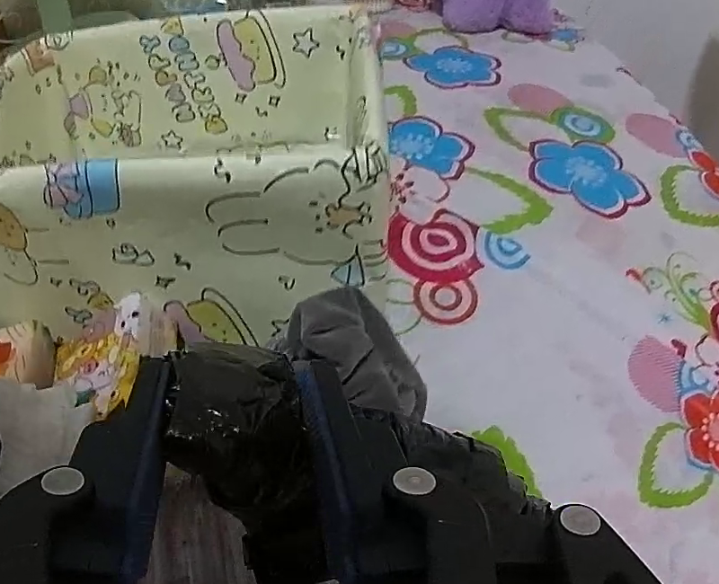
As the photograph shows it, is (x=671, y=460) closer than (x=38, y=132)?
Yes

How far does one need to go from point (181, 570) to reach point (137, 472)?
84 millimetres

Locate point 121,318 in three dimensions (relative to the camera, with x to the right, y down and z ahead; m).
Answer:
(-0.085, 0.011, 0.186)

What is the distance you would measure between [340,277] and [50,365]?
0.125 metres

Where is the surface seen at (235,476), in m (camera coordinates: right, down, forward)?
(-0.023, 0.037, 0.104)

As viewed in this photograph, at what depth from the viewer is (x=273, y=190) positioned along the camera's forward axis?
0.525ft

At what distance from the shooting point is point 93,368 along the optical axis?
0.174 metres

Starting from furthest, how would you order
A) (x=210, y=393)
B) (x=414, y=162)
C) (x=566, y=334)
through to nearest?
(x=414, y=162) > (x=566, y=334) > (x=210, y=393)

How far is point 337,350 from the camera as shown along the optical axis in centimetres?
16.5

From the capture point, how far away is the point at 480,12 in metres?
0.484

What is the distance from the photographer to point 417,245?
27.6cm

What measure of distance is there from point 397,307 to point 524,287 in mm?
62

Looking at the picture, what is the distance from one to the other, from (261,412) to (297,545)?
3.6 cm

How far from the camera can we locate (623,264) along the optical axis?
0.871 ft

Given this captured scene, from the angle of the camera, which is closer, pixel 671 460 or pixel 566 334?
pixel 671 460

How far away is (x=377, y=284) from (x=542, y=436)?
3.45 inches

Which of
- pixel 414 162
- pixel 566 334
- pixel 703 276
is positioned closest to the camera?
pixel 566 334

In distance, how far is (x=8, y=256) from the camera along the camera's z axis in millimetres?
179

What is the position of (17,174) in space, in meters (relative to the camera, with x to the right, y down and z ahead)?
(-0.111, -0.038, 0.153)

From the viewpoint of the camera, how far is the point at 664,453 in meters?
0.192

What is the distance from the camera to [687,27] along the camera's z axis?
64.3 centimetres
